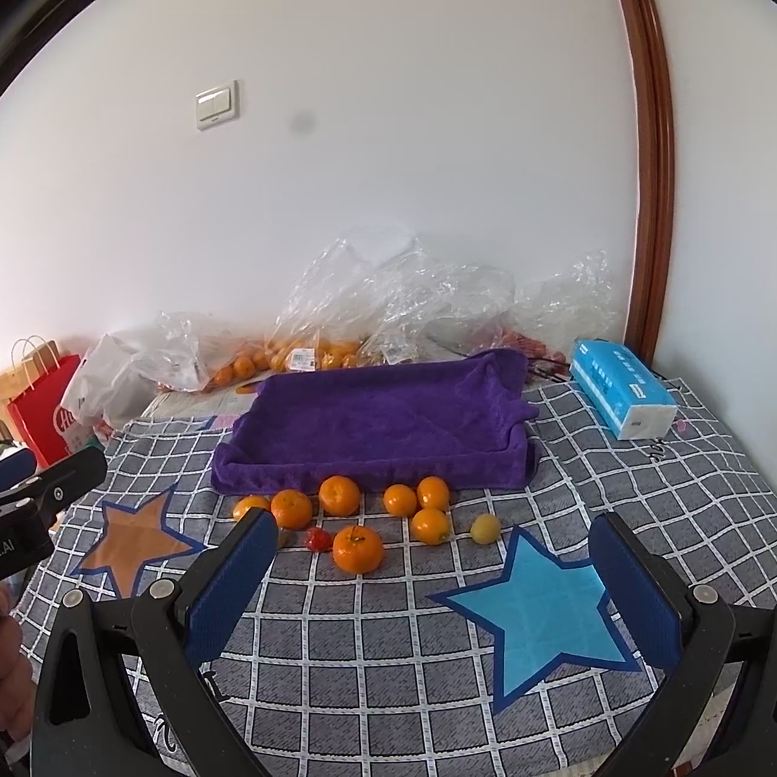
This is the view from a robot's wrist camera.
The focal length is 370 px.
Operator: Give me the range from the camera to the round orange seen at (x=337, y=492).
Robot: 33.6 centimetres.
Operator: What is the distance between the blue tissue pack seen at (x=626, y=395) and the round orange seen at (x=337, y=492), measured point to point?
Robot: 33.5 centimetres.
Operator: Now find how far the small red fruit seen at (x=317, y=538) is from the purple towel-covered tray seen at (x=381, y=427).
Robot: 18.4 centimetres.
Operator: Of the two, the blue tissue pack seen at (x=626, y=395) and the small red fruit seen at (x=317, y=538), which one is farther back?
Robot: The blue tissue pack.
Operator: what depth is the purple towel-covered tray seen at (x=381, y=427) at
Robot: 45.7 centimetres.
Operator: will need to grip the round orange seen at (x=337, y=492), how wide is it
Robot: 4.0 centimetres.
